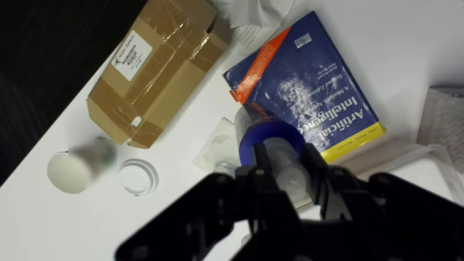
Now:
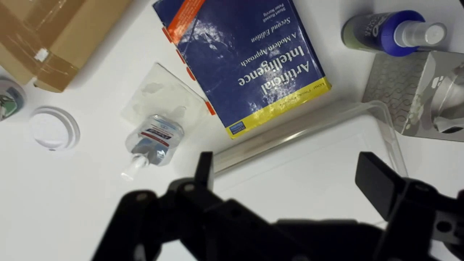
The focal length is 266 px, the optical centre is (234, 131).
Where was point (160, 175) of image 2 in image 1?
hidden
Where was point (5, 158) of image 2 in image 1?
[99, 203]
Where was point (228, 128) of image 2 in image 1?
hidden
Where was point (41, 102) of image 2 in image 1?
[129, 156]
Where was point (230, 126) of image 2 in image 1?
hidden
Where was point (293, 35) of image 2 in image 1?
[346, 88]
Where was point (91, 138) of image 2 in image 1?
[168, 184]
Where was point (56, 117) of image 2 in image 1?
[141, 168]
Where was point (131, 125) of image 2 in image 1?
[202, 172]
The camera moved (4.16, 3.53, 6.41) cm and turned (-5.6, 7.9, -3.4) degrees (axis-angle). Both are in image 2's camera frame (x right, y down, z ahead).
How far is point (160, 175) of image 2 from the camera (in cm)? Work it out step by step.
In image 1: hidden, so can't triangulate
Depth by eye ≈ 54.0 cm
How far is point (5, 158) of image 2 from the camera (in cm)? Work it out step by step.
In image 1: (99, 203)
Lens distortion: small
Corrected for the turn = (99, 203) rotated by (5.6, -7.9, 3.4) degrees = (49, 171)
Parallax in x = 49 - 5 = 44 px
Pixels from centre = 49 - 234 = -185 px
Depth = (focal length · move right - pixels from centre · move ahead) / parallax = (266 · 4.16 - (-185) · 6.41) / 44 = (1106.56 - (-1185.85)) / 44 = 2292.41 / 44 = 52.1 cm
